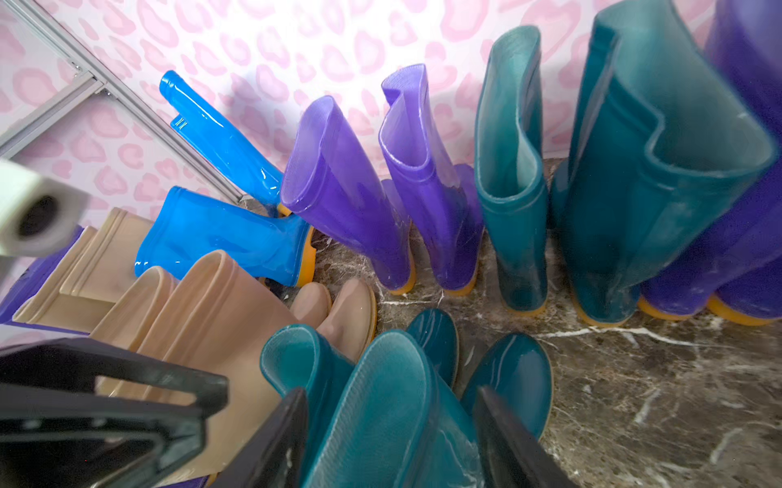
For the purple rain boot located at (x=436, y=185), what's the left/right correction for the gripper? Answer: Right by 1.5 in.
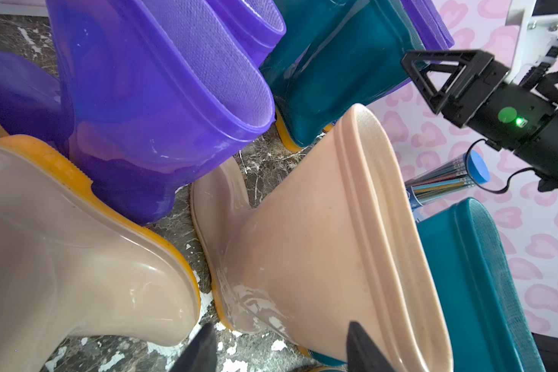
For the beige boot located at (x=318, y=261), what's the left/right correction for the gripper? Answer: Right by 1.1 in.
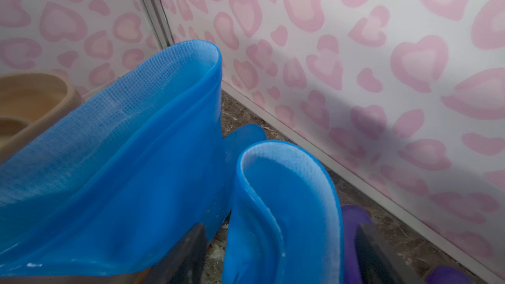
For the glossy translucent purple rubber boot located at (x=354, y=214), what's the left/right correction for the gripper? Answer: Right by 4.5 in.
